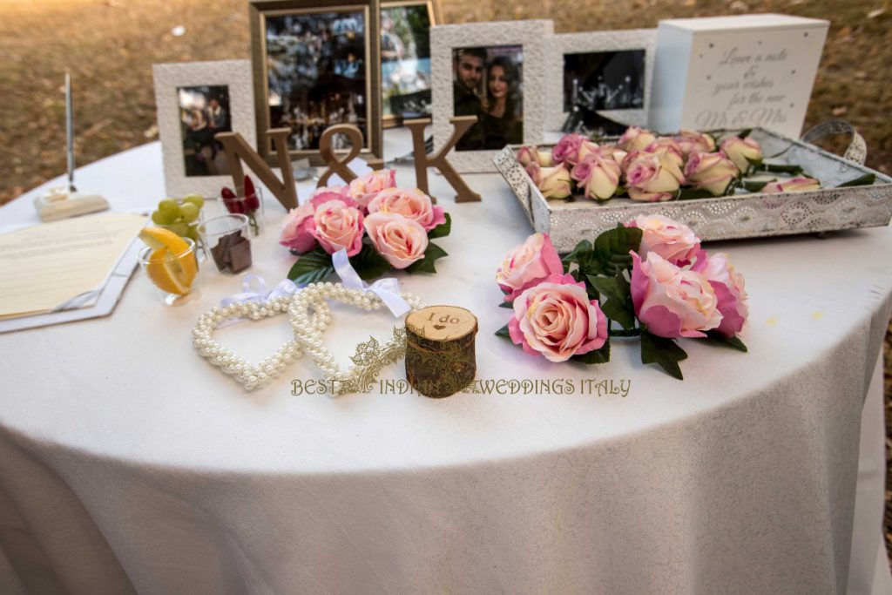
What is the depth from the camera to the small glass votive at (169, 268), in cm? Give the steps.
Opposite edges: (186, 240), (186, 300)
True size parallel to the image plane ≈ 9.5 cm
Size in pixels = 300 - 240 = 60 px
Focal length ≈ 580 px
Distance = focal length · true size / size in pixels = 580 · 9.5 / 60 = 91.8 cm
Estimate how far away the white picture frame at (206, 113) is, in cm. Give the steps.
Opposite edges: (206, 61), (206, 199)
True size parallel to the image plane ≈ 31.1 cm
Size in pixels = 199 - 61 = 138 px
Distance = focal length · true size / size in pixels = 580 · 31.1 / 138 = 130.7 cm
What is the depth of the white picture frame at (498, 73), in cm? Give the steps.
Opposite edges: (493, 21), (493, 172)
True size parallel to the image plane ≈ 33.6 cm
Size in pixels = 172 - 21 = 151 px
Distance = focal length · true size / size in pixels = 580 · 33.6 / 151 = 129.1 cm
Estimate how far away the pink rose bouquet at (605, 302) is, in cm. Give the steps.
Opposite edges: (496, 273), (747, 308)
True size parallel to the image plane ≈ 30.6 cm
Size in pixels = √((747 - 496)² + (308 - 273)²) = 253 px
Distance = focal length · true size / size in pixels = 580 · 30.6 / 253 = 70.2 cm
